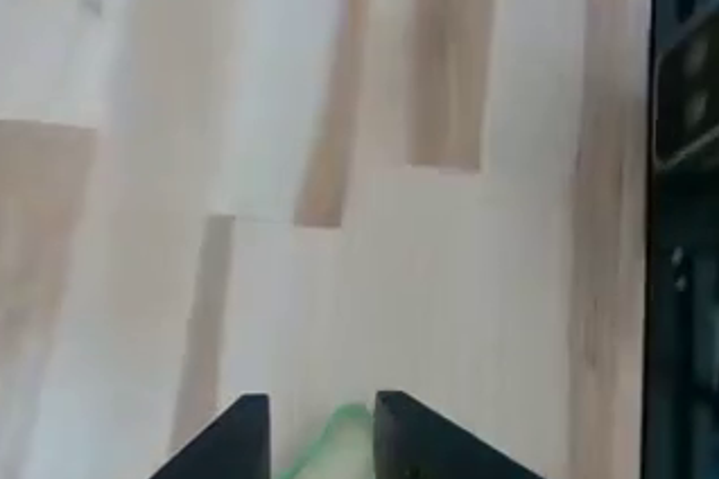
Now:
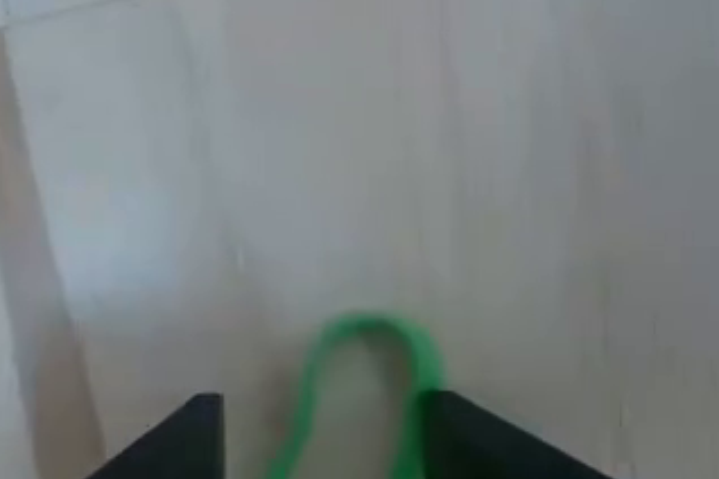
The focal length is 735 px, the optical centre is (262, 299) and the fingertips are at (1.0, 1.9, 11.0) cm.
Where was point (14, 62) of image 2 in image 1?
[234, 239]
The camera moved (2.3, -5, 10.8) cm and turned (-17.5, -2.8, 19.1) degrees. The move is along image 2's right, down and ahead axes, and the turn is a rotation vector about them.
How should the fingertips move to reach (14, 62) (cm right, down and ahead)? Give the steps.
In image 1: (234, 239)
Lens distortion: small
With the camera's turn undone = (234, 239) rotated by (17.5, 2.8, -19.1) degrees = (210, 12)
Disparity in x = 210 − 14 = 196 px
Pixels from centre = 210 − 262 = -52 px
Depth = (focal length × move right − pixels from centre × move ahead) ÷ disparity = (735 × 2.3 − (-52) × 10.8) ÷ 196 = (1690.5 − (-561.6)) ÷ 196 = 2252.1 ÷ 196 = 11.5 cm
Right of the camera = (x − centre x) × depth ÷ focal length = (14 − 262) × 11.5 ÷ 735 = -3.9 cm
Down from the camera = (y − centre y) × depth ÷ focal length = (62 − 299) × 11.5 ÷ 735 = -3.7 cm
From the fingertips = (right, down, depth) − fingertips = (-3.9, -3.7, 11.5) − (1.0, 1.9, 11.0) = (-4.9, -5.6, 0.5) cm
Would closing now pinch that exact spot? no
